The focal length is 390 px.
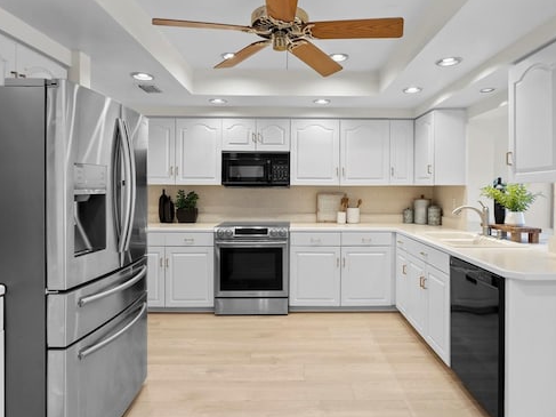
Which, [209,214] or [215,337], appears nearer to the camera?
[215,337]

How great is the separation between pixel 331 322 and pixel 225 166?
78.7 inches

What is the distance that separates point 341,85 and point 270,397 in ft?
9.02

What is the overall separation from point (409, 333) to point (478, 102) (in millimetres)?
2228

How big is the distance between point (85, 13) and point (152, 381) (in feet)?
7.44

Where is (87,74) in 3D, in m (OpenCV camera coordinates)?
(-1.27, -0.89, 2.63)

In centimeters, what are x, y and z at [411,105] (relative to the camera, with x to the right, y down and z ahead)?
(145, -111, 409)

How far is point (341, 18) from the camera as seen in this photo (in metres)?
2.51

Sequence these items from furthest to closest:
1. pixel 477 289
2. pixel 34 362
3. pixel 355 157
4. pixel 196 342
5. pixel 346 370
1. pixel 355 157
2. pixel 196 342
3. pixel 346 370
4. pixel 477 289
5. pixel 34 362

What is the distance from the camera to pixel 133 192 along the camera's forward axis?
7.12 ft

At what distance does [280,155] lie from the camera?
14.1 ft

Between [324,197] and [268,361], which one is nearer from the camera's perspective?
[268,361]

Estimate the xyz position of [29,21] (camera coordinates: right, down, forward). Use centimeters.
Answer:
(-130, -98, 206)

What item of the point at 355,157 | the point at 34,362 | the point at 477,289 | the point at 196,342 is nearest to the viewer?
the point at 34,362

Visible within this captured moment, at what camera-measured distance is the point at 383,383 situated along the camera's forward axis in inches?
102

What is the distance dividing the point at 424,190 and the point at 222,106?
2598 millimetres

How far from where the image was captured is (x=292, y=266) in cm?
404

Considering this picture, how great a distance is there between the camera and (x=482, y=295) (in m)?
2.14

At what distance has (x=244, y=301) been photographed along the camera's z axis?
4.02 meters

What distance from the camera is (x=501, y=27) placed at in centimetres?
205

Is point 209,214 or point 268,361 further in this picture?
point 209,214

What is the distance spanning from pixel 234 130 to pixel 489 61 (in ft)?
8.50

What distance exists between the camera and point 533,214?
343 cm
